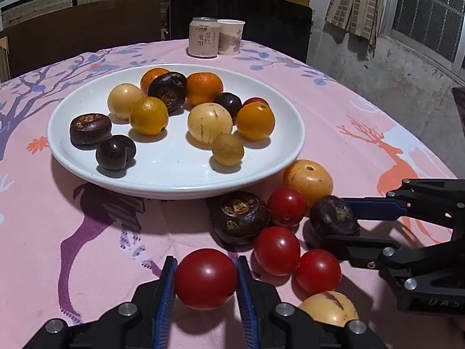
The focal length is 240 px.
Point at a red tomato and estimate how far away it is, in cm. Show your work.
Location: (206, 279)
Endpoints: (206, 248), (206, 310)
Size in the image = 310 − 248 = 62 px
Physical size ≈ 2.9 cm
Depth = focal length × physical size ÷ size in the image = 240 × 2.9 ÷ 62 = 11.2 cm
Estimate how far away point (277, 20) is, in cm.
114.1
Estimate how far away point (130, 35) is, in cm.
100.2
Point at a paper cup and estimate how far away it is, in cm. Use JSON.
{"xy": [230, 36], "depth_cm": 44.8}
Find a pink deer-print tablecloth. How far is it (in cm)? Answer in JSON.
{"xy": [10, 260], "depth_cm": 13.3}
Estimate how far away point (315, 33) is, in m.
1.29
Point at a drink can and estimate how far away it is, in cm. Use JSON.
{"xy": [204, 37], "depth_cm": 41.9}
